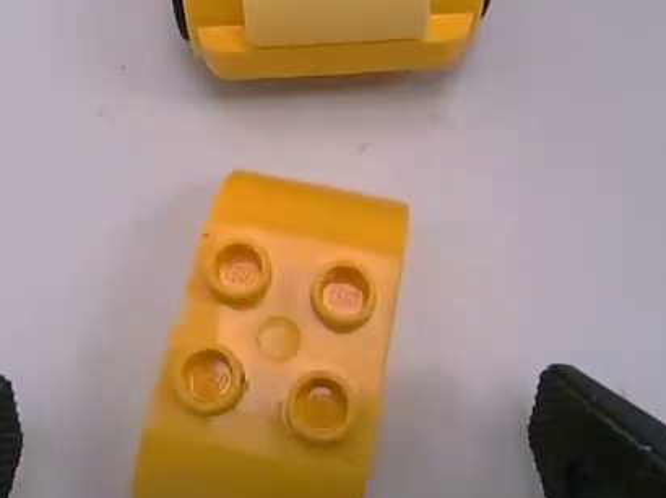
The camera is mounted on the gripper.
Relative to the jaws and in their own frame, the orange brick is 0 millimetres to the left, 10 millimetres up and 3 millimetres forward.
